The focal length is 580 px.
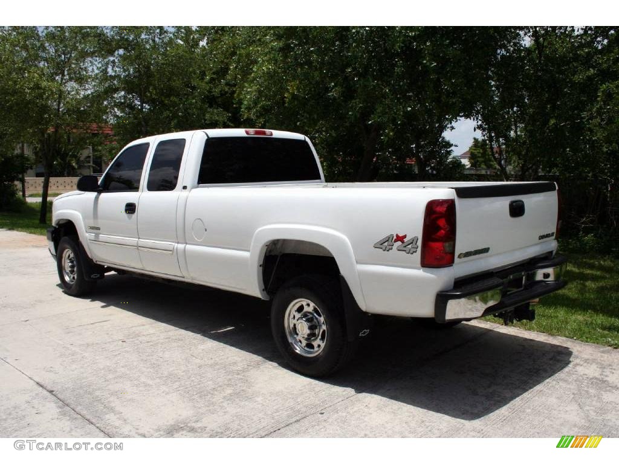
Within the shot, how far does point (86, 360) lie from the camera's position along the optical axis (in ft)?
16.8

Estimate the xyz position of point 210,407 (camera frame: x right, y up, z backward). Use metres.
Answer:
(-0.71, -1.25, -4.15)

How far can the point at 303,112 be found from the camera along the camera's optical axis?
11242 mm

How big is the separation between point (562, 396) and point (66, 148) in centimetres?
1970

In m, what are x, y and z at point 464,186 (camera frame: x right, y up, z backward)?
(1.11, 0.33, -4.16)

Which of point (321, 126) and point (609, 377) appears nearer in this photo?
point (609, 377)

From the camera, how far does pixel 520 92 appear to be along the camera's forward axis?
11242 mm

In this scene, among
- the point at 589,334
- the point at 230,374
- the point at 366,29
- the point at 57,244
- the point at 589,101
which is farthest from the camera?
the point at 589,101

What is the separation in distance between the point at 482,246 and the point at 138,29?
13.6m

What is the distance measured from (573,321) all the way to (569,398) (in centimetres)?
226

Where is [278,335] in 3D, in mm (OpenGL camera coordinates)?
(-259, -863, -4863)

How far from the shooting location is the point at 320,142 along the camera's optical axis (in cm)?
1362

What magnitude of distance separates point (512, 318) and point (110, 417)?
3.15 metres

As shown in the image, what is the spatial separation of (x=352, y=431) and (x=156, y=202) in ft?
10.6

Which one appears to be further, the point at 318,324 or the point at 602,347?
the point at 602,347

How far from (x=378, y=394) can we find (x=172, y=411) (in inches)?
59.3

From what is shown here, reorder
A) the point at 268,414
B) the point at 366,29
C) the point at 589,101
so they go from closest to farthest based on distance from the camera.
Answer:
the point at 268,414 < the point at 366,29 < the point at 589,101

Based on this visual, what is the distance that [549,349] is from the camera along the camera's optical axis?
213 inches

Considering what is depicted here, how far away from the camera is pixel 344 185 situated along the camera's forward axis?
567cm

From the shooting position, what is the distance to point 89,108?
17.9m

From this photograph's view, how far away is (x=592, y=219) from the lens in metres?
13.3

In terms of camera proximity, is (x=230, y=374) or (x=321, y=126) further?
(x=321, y=126)

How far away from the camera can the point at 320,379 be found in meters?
4.67
